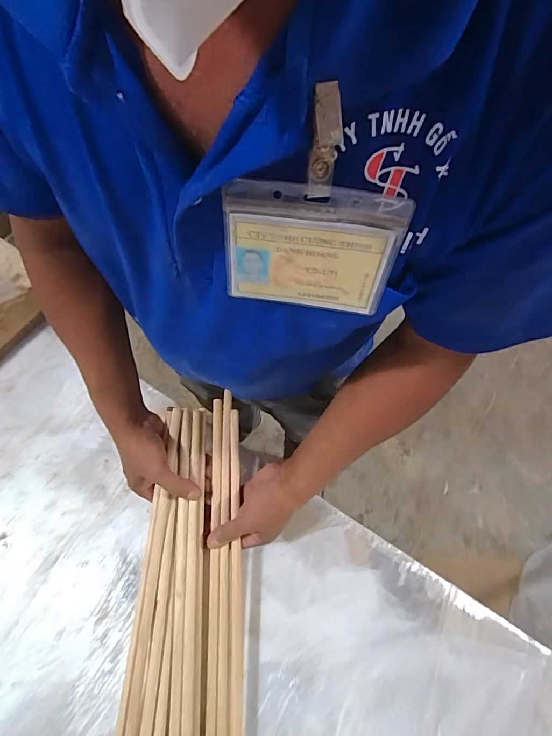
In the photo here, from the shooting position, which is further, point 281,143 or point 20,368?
point 20,368

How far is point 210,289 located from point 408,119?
6.33 inches

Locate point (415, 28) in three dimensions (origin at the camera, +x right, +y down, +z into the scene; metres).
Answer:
(0.053, -0.129, 0.151)

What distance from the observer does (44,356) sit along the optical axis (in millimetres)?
663

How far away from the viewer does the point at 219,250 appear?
9.39 inches

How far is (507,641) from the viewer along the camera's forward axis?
1.689 ft

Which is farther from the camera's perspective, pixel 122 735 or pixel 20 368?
pixel 20 368

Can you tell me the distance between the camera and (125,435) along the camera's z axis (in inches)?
19.07

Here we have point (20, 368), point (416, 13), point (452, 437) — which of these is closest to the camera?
point (416, 13)

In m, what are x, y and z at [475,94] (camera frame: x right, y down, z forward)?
(0.085, -0.116, 0.169)

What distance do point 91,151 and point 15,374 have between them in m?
0.560

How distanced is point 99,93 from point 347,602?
1.901ft

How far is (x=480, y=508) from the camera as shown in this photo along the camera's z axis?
130.3cm

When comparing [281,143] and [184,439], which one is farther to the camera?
[184,439]

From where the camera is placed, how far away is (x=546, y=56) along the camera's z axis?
0.527ft

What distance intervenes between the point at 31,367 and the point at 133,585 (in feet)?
1.255

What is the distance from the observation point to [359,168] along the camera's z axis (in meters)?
0.192

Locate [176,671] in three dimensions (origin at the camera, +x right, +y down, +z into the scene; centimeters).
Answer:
(-11.4, 34.7, 45.6)

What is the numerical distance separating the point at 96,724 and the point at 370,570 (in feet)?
1.228

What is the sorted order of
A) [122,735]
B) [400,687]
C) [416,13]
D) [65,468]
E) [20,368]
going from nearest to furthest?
[416,13]
[122,735]
[400,687]
[65,468]
[20,368]

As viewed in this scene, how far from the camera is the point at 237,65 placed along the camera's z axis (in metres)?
0.167

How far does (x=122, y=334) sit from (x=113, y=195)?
0.274 meters

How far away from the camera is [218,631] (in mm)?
483
